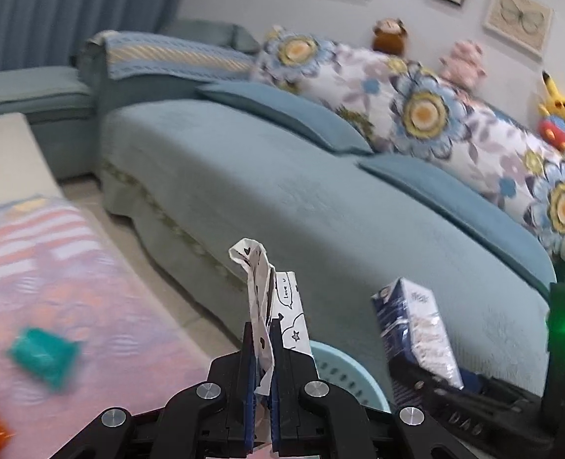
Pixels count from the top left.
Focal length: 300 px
Give a pixel on a pink striped tablecloth, and its distance along the optical axis in mm. Format: JSON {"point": [106, 303], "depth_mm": 240}
Say the depth of point x=312, y=325. (Unit: mm) Format: JSON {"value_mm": 542}
Now find how far point x=76, y=402 is from point x=22, y=223. (Unit: mm) Format: JSON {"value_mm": 254}
Work out how far the teal packet is from the camera's viewpoint. (Unit: mm) Format: JSON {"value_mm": 151}
